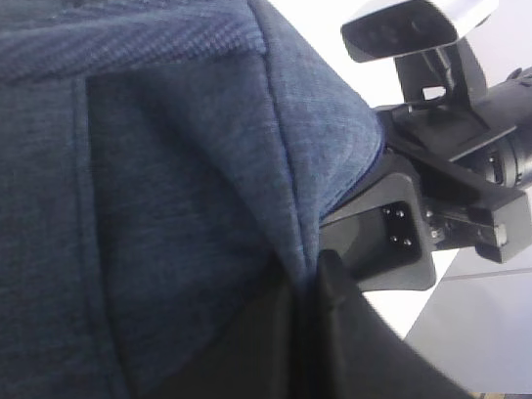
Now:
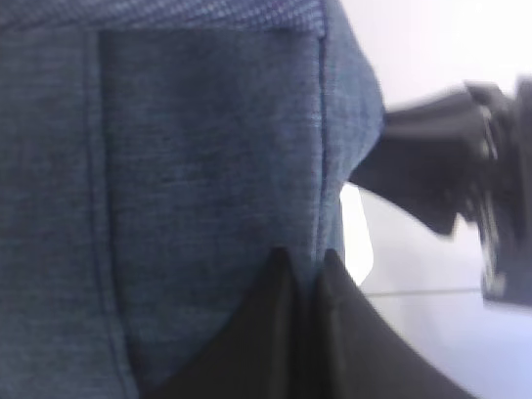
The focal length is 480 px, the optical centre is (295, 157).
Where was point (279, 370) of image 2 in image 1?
on the gripper
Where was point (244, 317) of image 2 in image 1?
on the gripper
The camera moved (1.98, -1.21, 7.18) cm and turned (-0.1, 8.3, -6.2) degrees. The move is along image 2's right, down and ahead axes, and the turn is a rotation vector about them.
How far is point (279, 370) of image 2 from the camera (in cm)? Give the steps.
Match in image 1: it moves with the camera, so can't triangulate
Depth by eye ≈ 7.1 cm
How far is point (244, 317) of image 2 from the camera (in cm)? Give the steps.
Match in image 1: it moves with the camera, so can't triangulate
Depth by eye ≈ 8.5 cm
